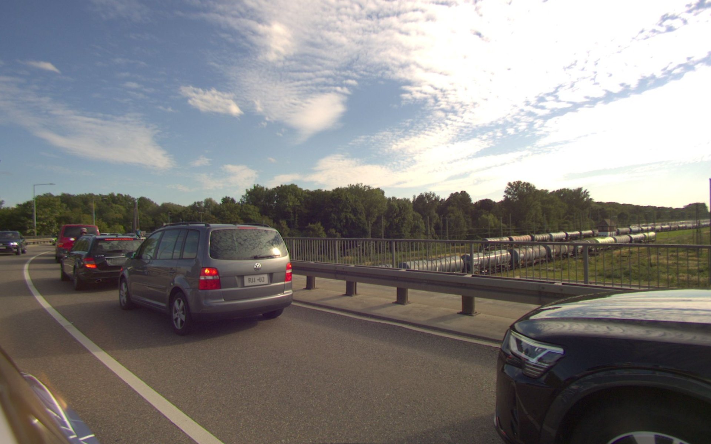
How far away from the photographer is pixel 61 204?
7820 cm

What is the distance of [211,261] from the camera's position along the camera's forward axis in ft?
16.7

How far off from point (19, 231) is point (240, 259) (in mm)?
93038

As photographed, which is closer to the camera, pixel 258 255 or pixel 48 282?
pixel 258 255

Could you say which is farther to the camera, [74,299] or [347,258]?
[347,258]

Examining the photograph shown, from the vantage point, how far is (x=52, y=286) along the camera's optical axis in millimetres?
10631

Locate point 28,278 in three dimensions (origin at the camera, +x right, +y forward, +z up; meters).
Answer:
(-11.10, 12.74, -1.92)

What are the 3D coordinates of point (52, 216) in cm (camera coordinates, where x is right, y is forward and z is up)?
(-5917, 7341, 82)

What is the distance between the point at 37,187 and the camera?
55544 mm

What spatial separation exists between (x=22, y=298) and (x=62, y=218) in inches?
3306

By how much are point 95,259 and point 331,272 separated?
6172mm

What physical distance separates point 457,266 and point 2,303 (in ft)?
33.1

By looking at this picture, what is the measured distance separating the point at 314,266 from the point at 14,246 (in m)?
29.0

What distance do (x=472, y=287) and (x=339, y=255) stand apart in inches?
1903

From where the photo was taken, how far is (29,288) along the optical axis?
1026 cm

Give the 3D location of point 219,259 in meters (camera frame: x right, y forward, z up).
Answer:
(-1.81, 5.11, -0.52)

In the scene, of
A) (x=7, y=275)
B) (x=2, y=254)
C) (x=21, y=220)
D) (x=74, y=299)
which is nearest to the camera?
(x=74, y=299)

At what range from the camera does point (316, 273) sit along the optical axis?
8.13m

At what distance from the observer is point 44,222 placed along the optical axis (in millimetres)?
72475

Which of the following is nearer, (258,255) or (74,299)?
(258,255)

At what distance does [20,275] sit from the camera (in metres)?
13.5

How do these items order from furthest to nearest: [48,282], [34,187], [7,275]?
1. [34,187]
2. [7,275]
3. [48,282]

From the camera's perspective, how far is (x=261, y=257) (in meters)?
5.44
